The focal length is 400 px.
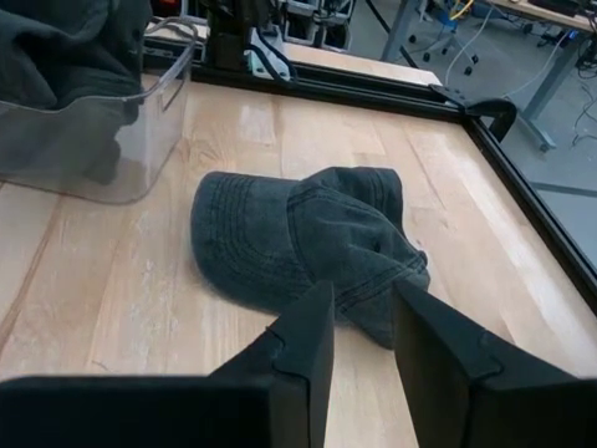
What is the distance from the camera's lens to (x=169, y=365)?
10.35 inches

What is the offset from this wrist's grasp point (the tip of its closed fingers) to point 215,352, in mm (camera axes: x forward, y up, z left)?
(167, -68, 72)

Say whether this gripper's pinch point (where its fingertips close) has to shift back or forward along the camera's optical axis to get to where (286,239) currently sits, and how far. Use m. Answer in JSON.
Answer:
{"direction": "forward", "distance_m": 0.202}

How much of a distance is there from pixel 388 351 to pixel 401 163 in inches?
10.40

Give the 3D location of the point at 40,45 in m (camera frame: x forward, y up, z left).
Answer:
(0.293, 0.126, 0.182)

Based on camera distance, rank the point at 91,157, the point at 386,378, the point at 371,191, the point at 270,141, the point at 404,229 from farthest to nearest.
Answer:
the point at 270,141, the point at 404,229, the point at 371,191, the point at 91,157, the point at 386,378

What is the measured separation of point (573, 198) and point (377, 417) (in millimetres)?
2488

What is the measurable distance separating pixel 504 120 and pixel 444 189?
0.789 feet

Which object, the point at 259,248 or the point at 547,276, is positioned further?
the point at 547,276

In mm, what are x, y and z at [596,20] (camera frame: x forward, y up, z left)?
(2130, 1130, -1654)

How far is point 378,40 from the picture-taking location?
125.82 inches

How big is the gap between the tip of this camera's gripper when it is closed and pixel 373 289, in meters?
0.185

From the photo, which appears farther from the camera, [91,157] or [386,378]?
[91,157]

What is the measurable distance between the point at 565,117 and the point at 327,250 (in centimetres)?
359.3

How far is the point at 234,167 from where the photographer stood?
0.420m

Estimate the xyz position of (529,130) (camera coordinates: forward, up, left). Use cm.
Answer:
(270.9, 65.5, -160.9)

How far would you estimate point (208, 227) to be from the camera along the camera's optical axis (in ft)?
1.023

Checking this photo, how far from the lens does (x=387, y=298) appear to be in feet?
0.945

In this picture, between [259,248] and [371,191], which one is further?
[371,191]

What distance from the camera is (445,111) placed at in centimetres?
59.6

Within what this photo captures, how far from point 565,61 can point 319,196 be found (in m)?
3.019

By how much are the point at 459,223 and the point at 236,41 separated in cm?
34.7

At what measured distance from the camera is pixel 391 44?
2.520 m

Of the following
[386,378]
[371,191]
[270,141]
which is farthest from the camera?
[270,141]

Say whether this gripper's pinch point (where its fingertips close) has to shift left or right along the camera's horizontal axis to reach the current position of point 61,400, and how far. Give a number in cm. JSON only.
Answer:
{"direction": "left", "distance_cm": 3.7}

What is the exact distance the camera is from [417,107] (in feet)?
1.924

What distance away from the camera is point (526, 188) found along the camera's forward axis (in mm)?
489
